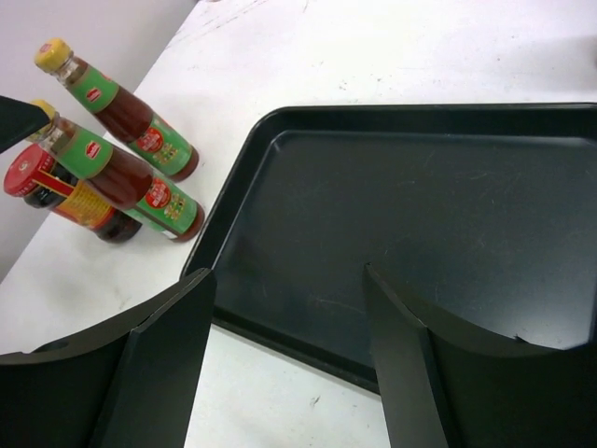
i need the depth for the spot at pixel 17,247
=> approximately 612 mm
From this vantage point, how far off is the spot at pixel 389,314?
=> approximately 108 mm
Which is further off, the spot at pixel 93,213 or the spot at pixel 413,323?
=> the spot at pixel 93,213
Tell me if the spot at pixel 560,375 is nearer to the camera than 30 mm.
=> nope
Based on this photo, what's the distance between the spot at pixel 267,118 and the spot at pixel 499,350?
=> approximately 385 mm
